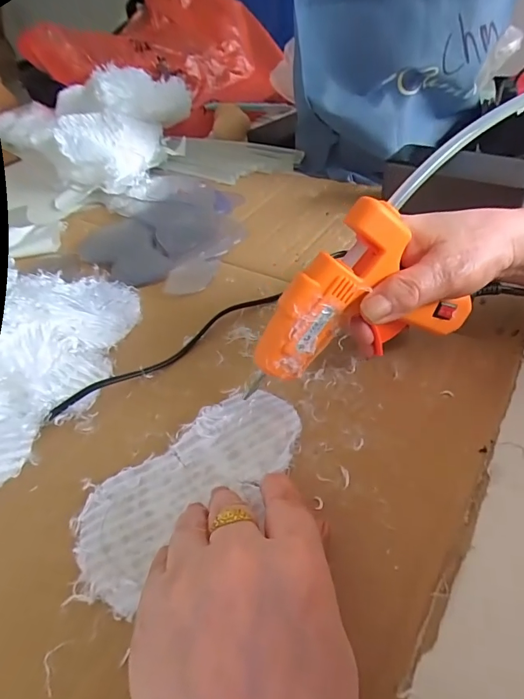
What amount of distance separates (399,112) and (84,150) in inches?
14.92

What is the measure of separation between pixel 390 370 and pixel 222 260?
206mm

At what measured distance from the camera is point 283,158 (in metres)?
0.560

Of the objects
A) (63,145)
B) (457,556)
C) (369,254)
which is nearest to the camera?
(457,556)

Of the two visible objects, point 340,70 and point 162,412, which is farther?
point 340,70

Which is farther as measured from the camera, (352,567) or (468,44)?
(468,44)

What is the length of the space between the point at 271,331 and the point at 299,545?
0.119 meters

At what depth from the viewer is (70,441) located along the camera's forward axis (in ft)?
0.900

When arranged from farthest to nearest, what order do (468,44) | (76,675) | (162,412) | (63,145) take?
1. (63,145)
2. (468,44)
3. (162,412)
4. (76,675)

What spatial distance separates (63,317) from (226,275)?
14.9cm

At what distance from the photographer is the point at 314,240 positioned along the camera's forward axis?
1.356 feet

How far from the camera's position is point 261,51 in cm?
87.8

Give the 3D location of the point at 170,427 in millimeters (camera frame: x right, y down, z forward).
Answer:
(-59, 50, 275)

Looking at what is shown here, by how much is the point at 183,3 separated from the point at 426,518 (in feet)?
3.363

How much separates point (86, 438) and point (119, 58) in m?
0.718

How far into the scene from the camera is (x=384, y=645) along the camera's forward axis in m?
0.182

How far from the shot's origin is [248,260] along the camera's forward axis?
411 mm

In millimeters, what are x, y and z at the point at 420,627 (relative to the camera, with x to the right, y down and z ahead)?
(70, 122, 187)

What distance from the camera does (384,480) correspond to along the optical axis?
0.233m

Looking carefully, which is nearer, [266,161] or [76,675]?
[76,675]

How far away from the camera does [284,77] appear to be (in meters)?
0.674

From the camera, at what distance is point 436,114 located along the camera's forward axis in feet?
1.551

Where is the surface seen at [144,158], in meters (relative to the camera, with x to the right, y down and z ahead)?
(-0.157, -0.257, 0.571)
